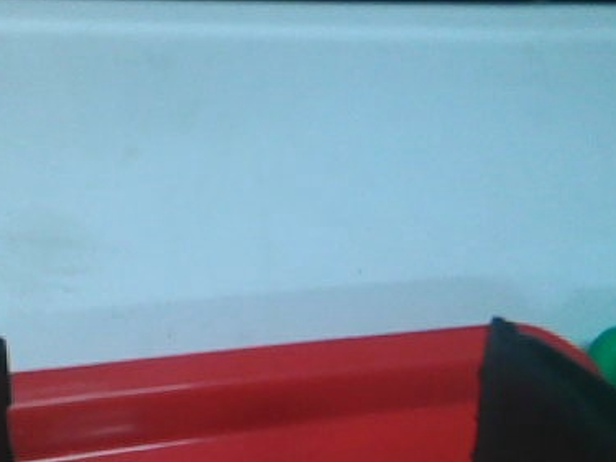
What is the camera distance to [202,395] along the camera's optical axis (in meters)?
0.295

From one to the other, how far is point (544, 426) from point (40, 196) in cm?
28.4

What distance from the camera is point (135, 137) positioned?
36.4cm

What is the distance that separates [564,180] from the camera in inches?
16.20

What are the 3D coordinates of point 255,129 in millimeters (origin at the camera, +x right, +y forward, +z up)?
(-25, 381, 49)

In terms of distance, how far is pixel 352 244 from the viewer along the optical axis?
1.208 feet

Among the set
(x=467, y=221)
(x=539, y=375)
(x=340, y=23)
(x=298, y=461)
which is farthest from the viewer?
(x=340, y=23)

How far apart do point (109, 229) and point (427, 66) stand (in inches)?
7.41

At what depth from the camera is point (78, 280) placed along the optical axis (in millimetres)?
328

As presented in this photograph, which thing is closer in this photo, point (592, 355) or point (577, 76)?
point (592, 355)

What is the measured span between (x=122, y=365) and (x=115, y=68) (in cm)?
15.6

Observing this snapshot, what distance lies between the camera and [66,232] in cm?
33.6

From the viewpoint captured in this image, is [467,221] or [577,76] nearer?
[467,221]

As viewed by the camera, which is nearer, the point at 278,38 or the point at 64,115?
the point at 64,115

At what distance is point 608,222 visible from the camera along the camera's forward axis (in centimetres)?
40.6

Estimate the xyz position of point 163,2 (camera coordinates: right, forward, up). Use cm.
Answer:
(-7.3, 39.8, 11.5)

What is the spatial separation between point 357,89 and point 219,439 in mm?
187

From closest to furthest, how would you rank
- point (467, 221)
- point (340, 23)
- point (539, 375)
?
point (539, 375), point (467, 221), point (340, 23)

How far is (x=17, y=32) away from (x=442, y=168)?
0.702 feet

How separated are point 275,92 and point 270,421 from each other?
16.1 centimetres

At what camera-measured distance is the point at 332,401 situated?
1.051ft

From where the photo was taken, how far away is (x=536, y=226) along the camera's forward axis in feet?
1.298

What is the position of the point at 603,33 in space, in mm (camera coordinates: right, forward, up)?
(163, 461, 110)
